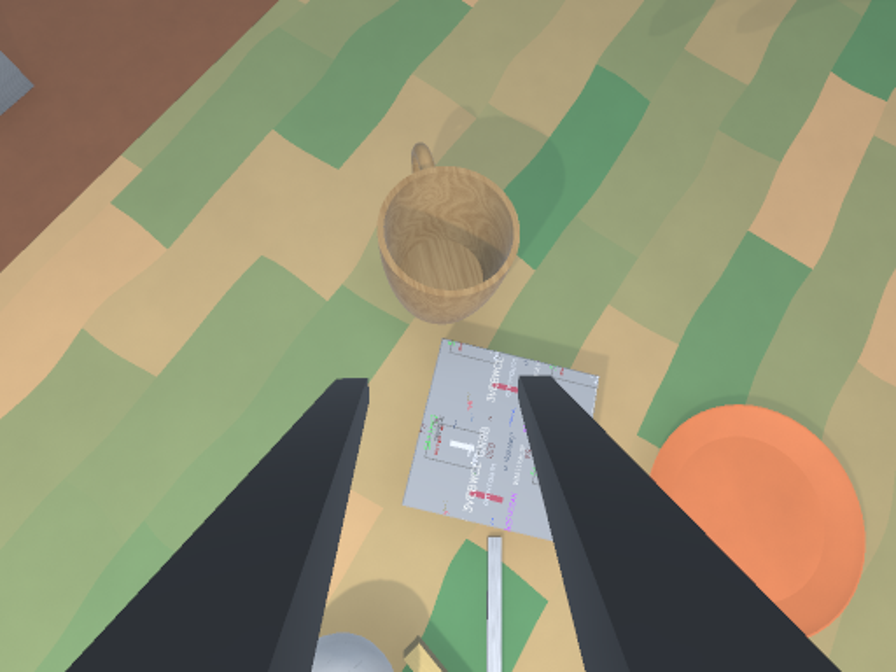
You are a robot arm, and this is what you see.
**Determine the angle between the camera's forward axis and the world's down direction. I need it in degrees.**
16

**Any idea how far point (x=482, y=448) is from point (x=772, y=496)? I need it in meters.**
0.207

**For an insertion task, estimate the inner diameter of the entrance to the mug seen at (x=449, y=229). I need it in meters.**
0.077

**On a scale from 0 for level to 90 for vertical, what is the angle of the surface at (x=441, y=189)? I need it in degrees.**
88

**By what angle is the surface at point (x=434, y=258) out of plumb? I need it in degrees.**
90

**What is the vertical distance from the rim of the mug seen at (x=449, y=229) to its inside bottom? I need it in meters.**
0.078

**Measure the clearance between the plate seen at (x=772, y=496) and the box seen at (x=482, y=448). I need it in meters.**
0.047

